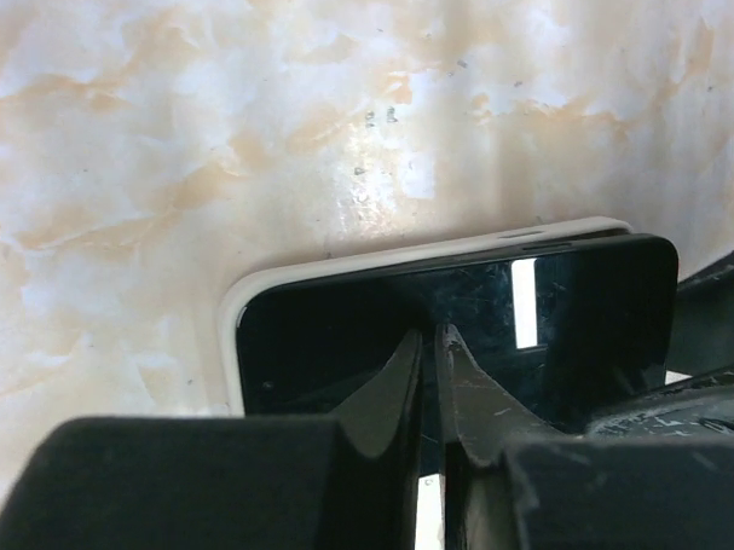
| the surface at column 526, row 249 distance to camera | 6.3 inches. |
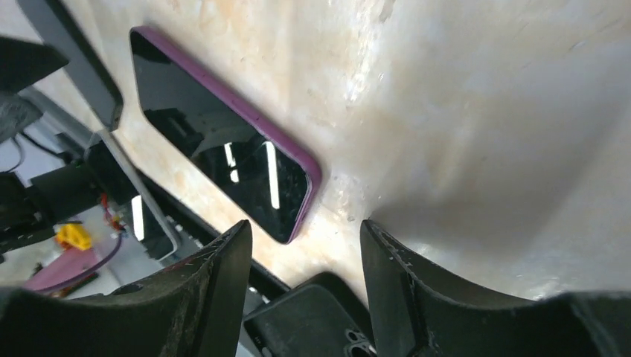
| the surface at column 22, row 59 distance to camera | 8.1 inches. |
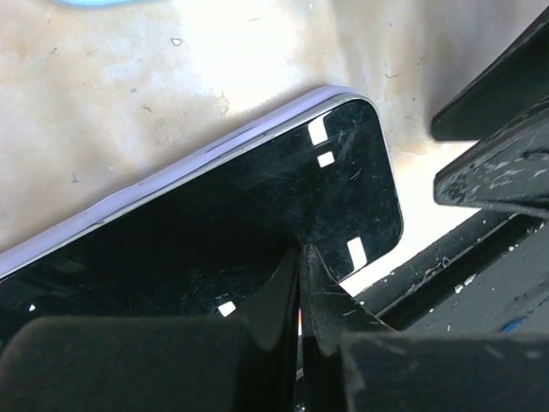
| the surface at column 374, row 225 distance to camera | 6.5 inches. |
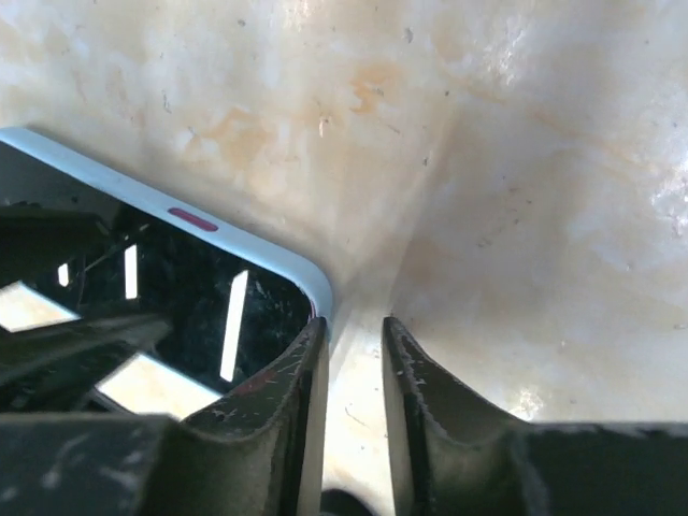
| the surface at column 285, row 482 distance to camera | 3.6 inches. |
